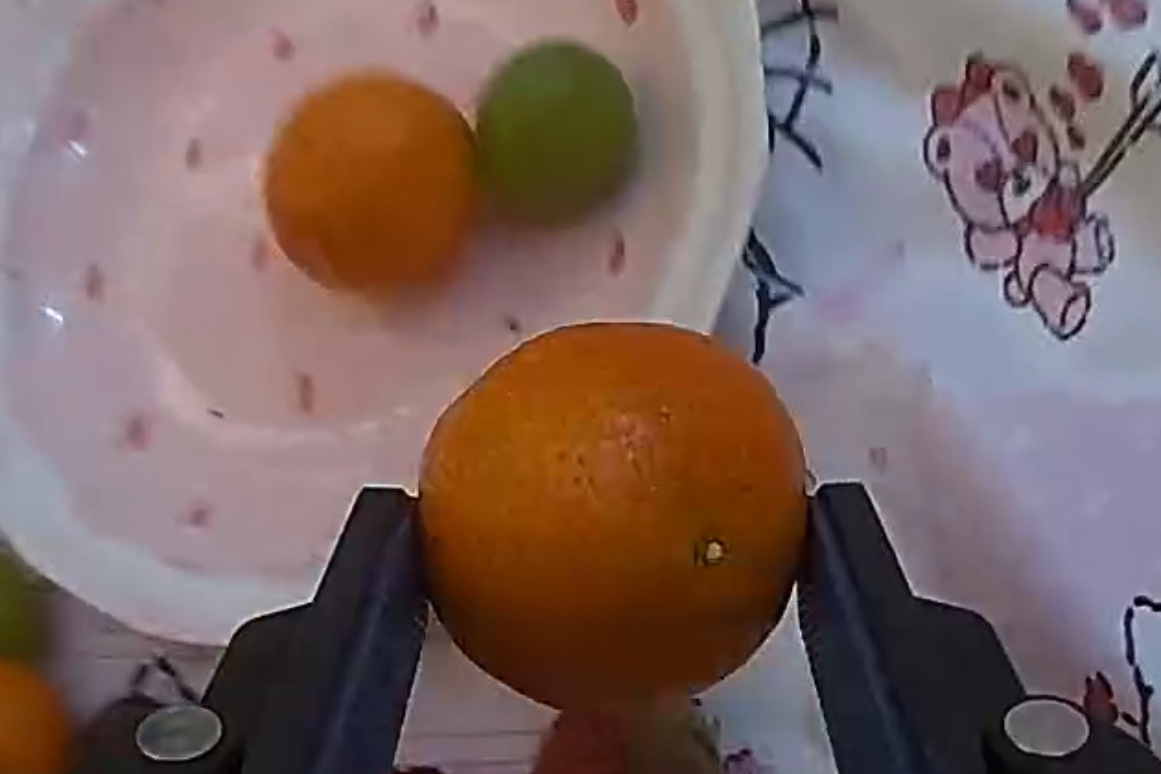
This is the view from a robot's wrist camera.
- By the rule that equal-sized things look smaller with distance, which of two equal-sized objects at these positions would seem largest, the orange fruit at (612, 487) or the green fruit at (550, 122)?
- the orange fruit
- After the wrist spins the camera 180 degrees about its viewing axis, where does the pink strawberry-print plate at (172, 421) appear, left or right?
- right
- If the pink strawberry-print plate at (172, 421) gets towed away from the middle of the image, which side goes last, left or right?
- right
